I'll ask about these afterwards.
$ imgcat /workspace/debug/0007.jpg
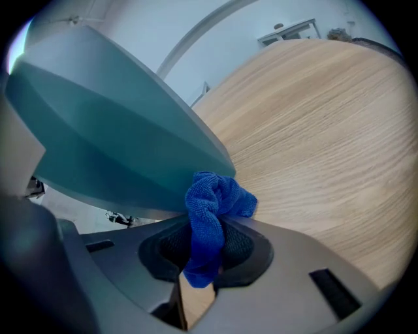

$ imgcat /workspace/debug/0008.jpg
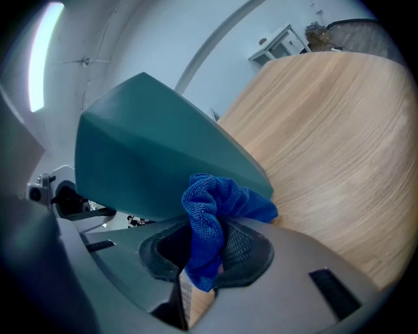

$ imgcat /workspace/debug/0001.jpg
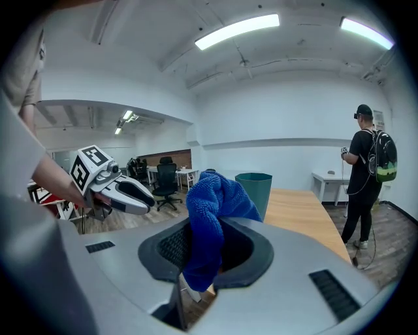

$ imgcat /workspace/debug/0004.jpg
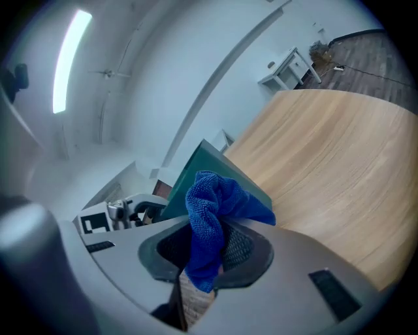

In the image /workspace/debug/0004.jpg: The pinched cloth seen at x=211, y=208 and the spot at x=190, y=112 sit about 2197 mm from each other.
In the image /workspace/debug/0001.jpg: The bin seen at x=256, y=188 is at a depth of 475 mm.
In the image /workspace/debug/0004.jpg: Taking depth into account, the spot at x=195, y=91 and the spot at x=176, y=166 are 1850 mm apart.
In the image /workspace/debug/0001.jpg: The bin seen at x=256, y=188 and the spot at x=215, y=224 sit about 489 mm from each other.
